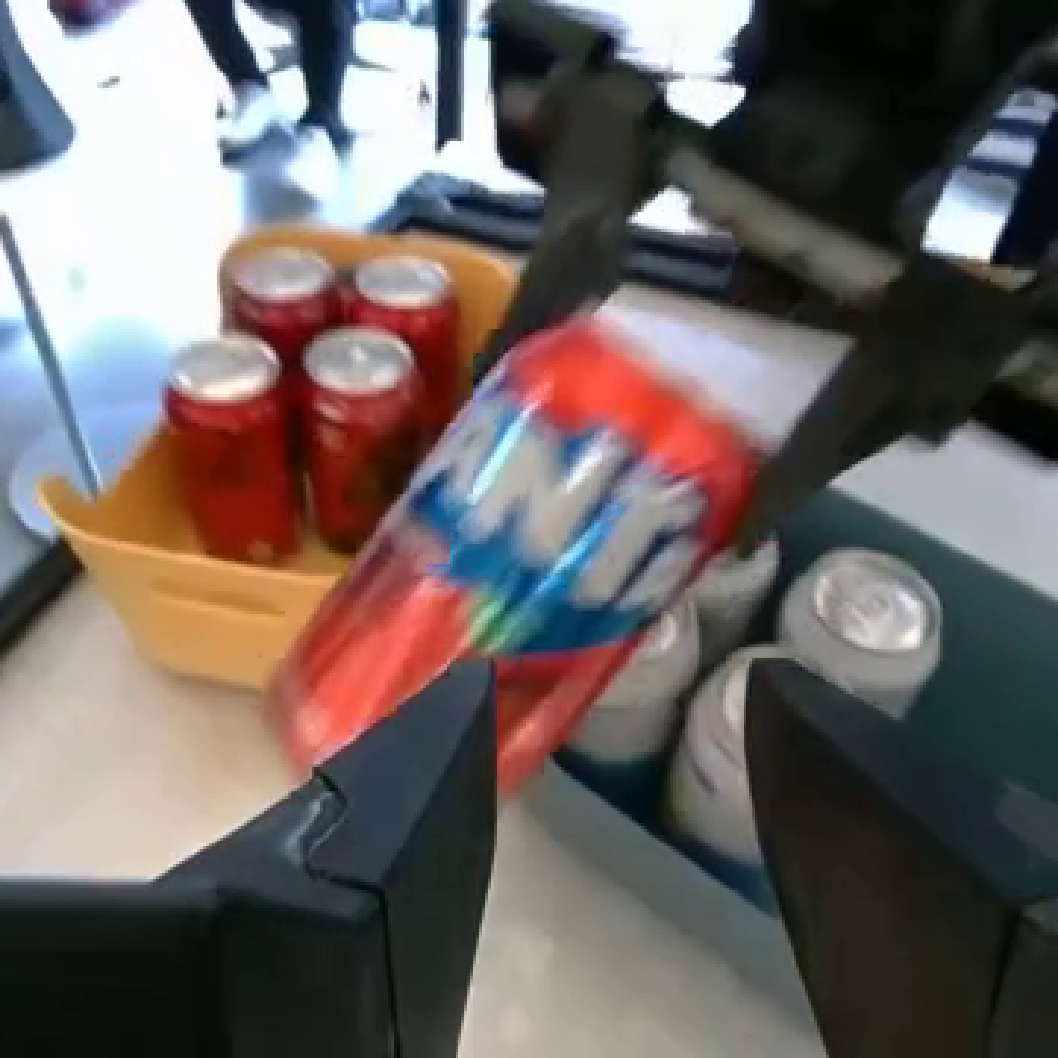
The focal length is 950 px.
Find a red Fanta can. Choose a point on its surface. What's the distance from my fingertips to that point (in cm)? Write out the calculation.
Where the fingertips would meet: pixel (593, 705), depth ~ 11.0 cm
Red Fanta can: pixel (571, 504), depth ~ 18.3 cm
Forward = object depth - fingertip depth = 18.3 - 11.0 = 7.3 cm
Right of the fingertips ~ 0.3 cm
Down from the fingertips ~ -2.6 cm
Distance = sqrt(forward**2 + right**2 + down**2) = sqrt(7.3**2 + 0.3**2 + (-2.6)**2) = 7.8 cm
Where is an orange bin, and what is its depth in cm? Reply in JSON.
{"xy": [213, 612], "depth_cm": 42.8}
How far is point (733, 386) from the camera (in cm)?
71.8
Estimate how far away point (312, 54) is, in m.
2.904
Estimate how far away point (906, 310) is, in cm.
20.3
